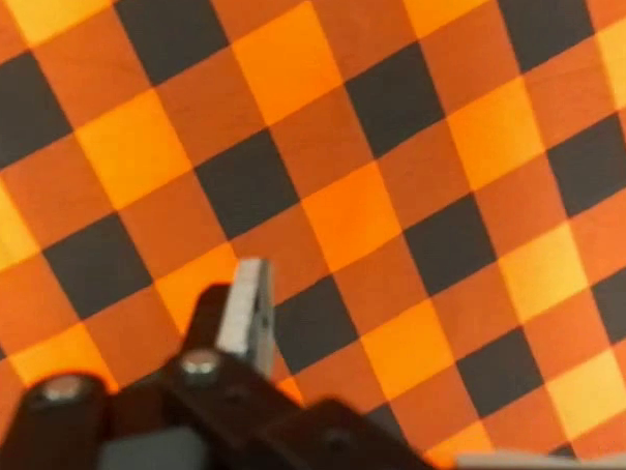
Q: From where this photo was taken, how far away is the spot at x=412, y=105 in metres? No need to be exact. Leave out the unit.
A: 0.34
Q: From where this photo was taken, how far away is the spot at x=200, y=106 in metres? No need to be exact. Leave out the unit.
A: 0.34
Q: From where this photo was taken, how far away is the spot at x=83, y=151 in metres? No need to be exact. Leave out the unit.
A: 0.34
Q: From where this photo was taken, how far away is the spot at x=33, y=146 in metres? No need to be exact. Leave out the unit.
A: 0.33
Q: From where this photo was taken, how far away is the spot at x=482, y=429 in metres? No need to be exact. Leave out the unit.
A: 0.40
Q: From where this photo was taken, how far away is the spot at x=180, y=422 in metres? No need to be exact. Leave out the unit.
A: 0.11
Q: Is the spot at x=557, y=368 more than 0.18 metres from where the picture was taken? Answer yes or no.
A: Yes.
